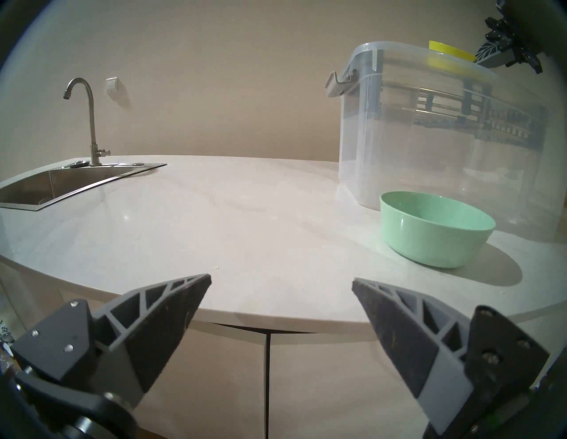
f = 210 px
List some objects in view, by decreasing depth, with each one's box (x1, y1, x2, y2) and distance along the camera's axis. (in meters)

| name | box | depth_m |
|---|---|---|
| white wall socket | [106, 77, 117, 93] | 1.013 |
| metal faucet | [63, 77, 111, 166] | 0.632 |
| clear plastic storage box | [326, 42, 548, 222] | 0.274 |
| mint green bowl | [380, 191, 496, 268] | 0.168 |

